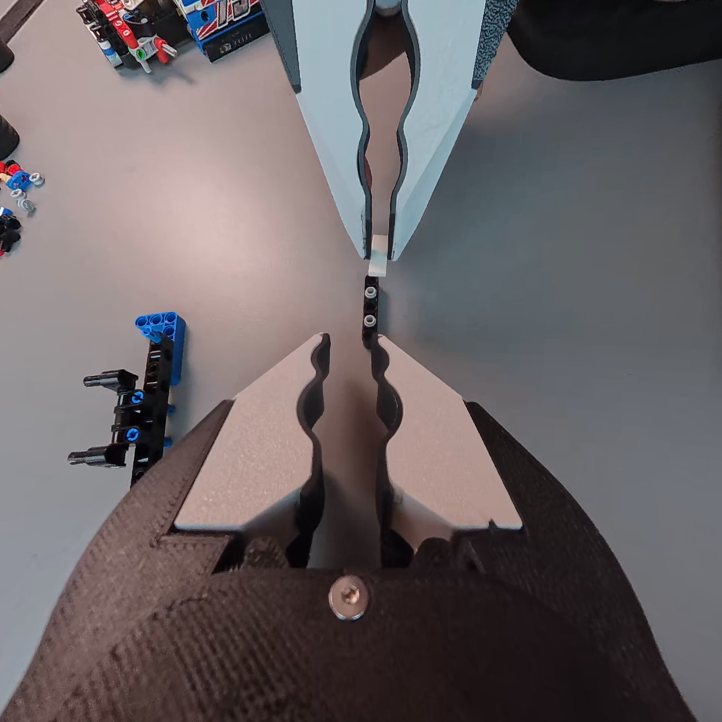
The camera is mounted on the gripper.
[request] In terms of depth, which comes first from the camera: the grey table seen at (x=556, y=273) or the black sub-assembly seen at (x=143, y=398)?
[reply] the black sub-assembly
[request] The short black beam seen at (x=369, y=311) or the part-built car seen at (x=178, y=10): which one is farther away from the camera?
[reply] the part-built car
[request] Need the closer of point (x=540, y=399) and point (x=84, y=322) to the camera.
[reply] point (x=540, y=399)
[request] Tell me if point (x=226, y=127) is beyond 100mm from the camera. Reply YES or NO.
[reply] YES
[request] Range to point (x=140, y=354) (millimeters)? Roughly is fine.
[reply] 176mm
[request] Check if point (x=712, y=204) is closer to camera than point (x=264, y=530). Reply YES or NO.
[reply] NO
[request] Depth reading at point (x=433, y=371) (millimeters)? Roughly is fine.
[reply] 161mm
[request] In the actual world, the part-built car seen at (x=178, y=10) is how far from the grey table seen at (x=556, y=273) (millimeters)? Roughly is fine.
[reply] 341mm
